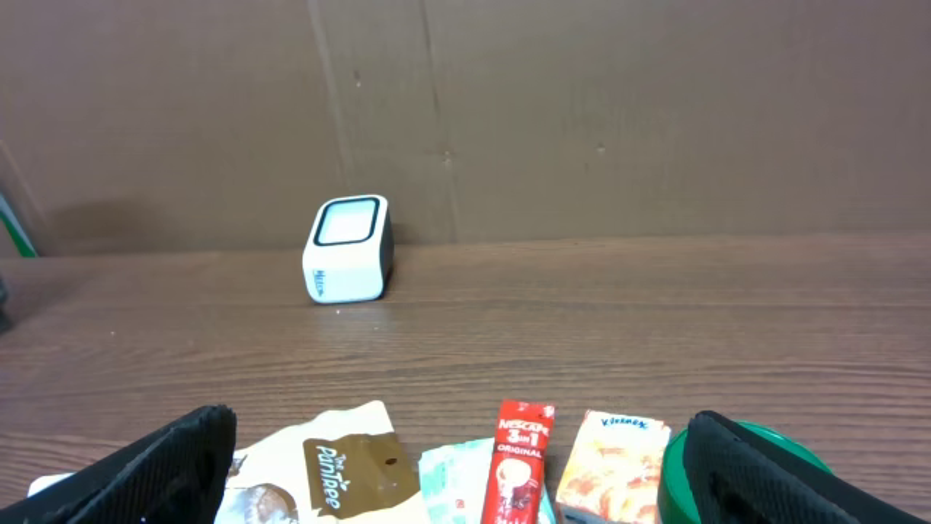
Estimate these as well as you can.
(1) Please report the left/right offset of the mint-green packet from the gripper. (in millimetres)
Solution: left: 5
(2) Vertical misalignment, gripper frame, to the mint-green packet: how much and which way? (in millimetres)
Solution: down: 159
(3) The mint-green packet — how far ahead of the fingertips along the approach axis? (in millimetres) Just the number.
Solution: 135
